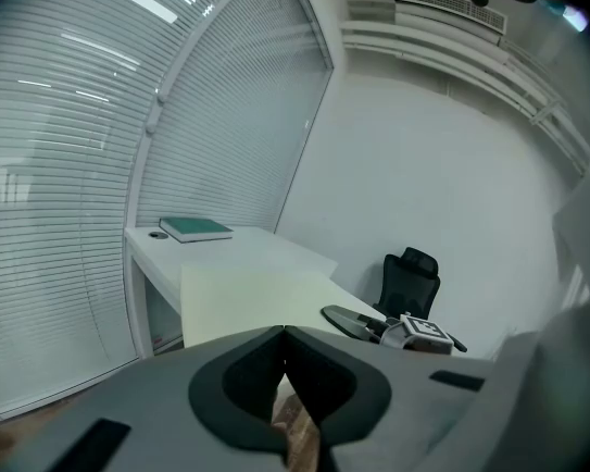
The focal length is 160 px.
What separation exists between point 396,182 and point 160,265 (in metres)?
1.569

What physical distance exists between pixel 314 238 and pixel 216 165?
0.966m

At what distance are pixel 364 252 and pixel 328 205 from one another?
507mm

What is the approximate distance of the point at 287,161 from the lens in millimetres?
1194

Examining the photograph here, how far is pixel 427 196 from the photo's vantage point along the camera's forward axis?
3.919 ft

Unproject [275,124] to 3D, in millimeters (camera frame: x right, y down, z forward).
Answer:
(-112, -689, 907)

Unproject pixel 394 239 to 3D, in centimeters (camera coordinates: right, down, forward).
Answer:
(84.7, 2.5, 128.7)

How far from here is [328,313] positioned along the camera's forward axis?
23.8cm

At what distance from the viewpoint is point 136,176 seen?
383mm

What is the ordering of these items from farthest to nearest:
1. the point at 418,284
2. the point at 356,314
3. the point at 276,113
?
1. the point at 418,284
2. the point at 276,113
3. the point at 356,314

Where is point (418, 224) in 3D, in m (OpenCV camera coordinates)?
(1.056, -0.108, 1.234)

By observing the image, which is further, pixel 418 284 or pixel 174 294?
pixel 418 284

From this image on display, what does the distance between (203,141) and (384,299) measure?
146.5 cm

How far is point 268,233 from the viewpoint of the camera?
1066 mm

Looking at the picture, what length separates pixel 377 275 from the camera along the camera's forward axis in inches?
52.87

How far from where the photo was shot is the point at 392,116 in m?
1.168

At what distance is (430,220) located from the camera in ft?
3.963

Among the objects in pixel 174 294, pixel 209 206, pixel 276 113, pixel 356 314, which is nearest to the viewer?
pixel 356 314

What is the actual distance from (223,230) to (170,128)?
440 millimetres

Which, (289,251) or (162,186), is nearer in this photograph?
(162,186)

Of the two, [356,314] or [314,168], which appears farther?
[314,168]

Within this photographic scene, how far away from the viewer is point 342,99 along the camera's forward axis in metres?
1.223

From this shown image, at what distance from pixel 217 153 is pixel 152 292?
2.247ft
